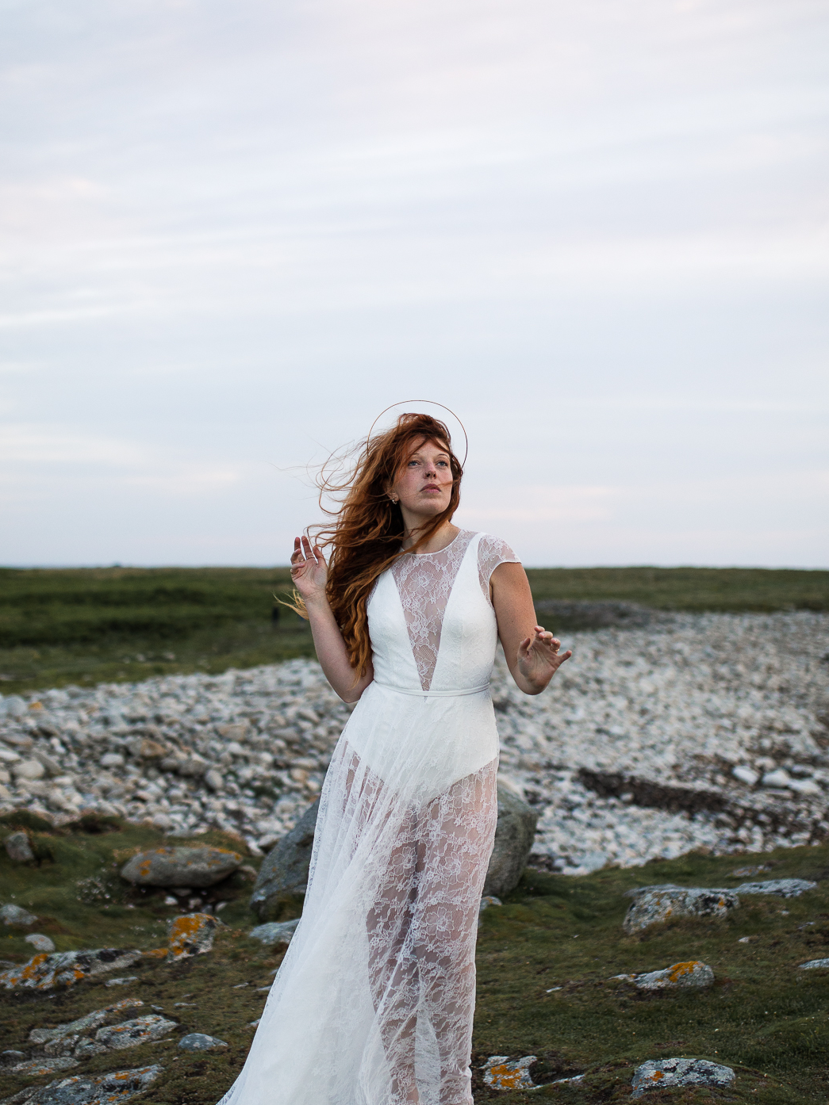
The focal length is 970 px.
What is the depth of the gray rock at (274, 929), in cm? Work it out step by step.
Opposite edges: (249, 937), (295, 930)
True size ≈ 36.6 cm
Size in pixels = √((295 - 249)² + (937 - 930)²) = 47 px
Distance from the camera = focal length × true size / size in pixels = 970 × 36.6 / 47 = 755.4 cm
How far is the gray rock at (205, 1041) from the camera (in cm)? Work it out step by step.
Opposite edges: (178, 1045), (226, 1042)
True size ≈ 27.3 cm
Size in pixels = √((226 - 178)² + (1045 - 1042)²) = 48 px
Distance from the camera = focal length × true size / size in pixels = 970 × 27.3 / 48 = 551.7 cm
